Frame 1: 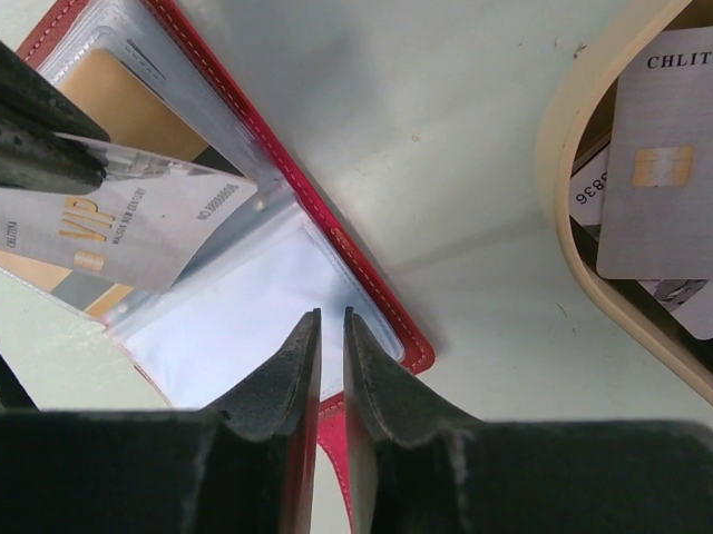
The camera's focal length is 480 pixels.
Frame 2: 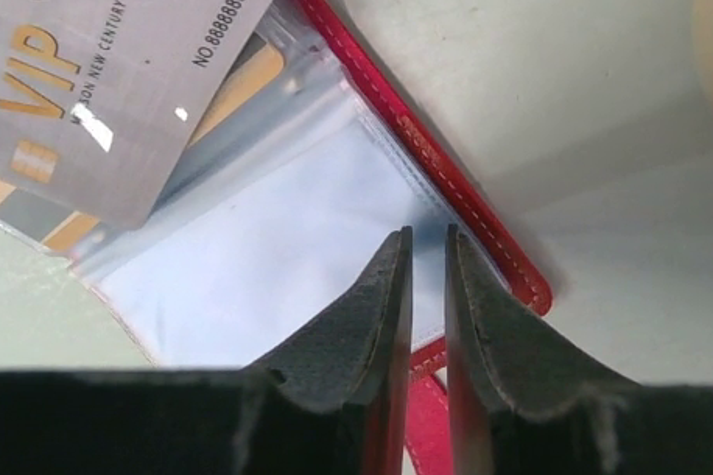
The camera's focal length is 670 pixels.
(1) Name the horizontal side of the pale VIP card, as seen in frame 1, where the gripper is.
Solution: Left
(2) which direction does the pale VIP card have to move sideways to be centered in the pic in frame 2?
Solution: Right
